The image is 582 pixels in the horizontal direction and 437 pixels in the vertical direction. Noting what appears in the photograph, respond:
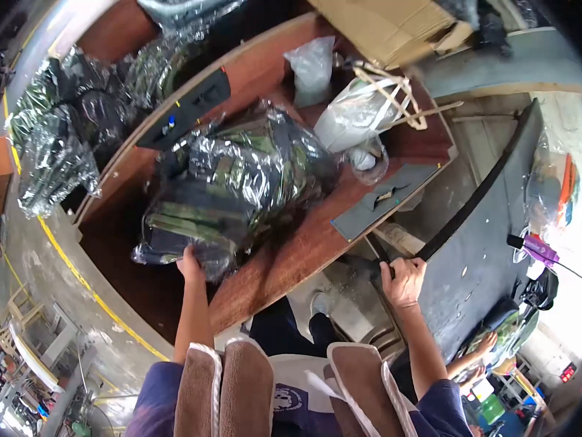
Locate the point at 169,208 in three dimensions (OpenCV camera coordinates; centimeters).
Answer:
(-44.2, -4.0, 72.7)

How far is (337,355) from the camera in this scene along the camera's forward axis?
0.23 metres

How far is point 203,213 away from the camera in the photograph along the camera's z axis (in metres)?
0.73

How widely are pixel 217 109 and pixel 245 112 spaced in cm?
24.5

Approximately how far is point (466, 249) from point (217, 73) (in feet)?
2.72

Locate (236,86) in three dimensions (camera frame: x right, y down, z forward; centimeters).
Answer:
(-17.6, -44.1, 63.3)

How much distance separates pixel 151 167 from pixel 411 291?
3.124 ft

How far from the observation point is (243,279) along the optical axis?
2.851 feet

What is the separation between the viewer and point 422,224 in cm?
136.6

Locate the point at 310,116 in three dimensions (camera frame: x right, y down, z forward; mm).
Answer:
(109, -549, 1108)

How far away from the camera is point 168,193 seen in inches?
30.32

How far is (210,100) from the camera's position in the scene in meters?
0.56

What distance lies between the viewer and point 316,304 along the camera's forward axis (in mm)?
1342

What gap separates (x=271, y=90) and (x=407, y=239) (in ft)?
2.69

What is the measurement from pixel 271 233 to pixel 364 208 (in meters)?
0.49

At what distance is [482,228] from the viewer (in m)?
0.48

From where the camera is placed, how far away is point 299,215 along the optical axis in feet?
3.44

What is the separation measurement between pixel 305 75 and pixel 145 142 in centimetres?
60.9
